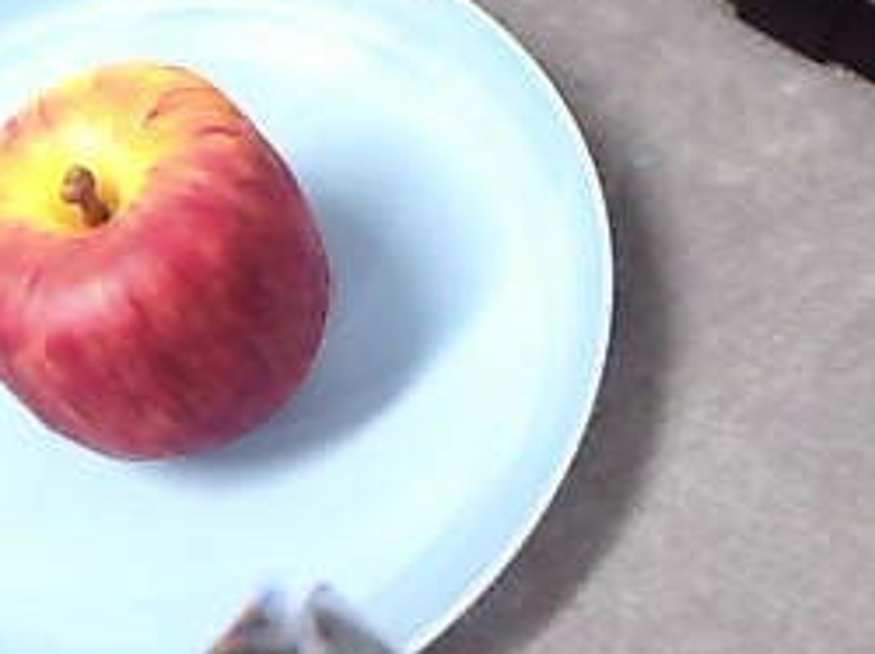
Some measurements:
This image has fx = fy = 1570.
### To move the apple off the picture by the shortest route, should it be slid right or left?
Left

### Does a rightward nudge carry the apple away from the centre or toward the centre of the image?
Toward the centre

